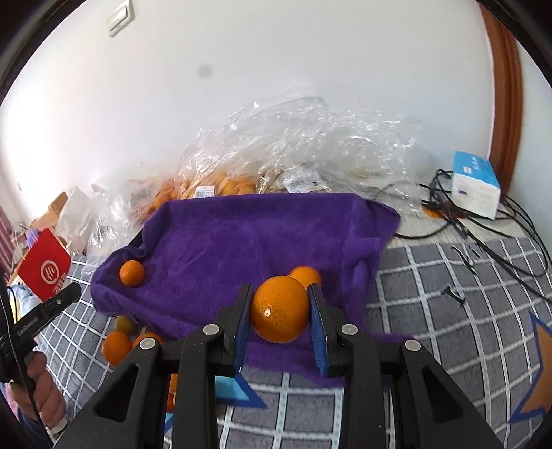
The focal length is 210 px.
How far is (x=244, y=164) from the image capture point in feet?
1.235

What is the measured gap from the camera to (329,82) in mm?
299

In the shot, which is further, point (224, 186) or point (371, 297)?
point (224, 186)

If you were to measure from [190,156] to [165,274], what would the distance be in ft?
0.801

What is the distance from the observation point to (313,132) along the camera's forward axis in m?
0.321

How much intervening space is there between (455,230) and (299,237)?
221 millimetres

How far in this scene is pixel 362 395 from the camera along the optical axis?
44 millimetres

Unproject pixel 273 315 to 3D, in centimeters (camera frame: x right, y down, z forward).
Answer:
(-0.3, 3.8, 9.5)

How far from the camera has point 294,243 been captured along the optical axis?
258 millimetres

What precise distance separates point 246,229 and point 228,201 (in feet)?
0.186

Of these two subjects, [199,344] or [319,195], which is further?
[319,195]

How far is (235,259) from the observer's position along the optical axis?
0.256m

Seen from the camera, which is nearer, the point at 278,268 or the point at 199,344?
the point at 199,344

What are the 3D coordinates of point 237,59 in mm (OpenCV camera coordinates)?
(-79, -325, 289)

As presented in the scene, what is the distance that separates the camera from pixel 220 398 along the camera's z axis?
0.443 ft

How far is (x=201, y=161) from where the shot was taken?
381 mm

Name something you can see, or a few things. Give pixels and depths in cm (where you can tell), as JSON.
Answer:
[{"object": "mandarin", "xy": [131, 273], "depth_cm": 23.6}, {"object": "large orange", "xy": [279, 314], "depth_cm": 9.5}, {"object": "red box", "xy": [45, 266]}, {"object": "kumquat", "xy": [305, 274], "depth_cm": 18.4}]

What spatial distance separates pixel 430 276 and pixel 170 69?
565 mm
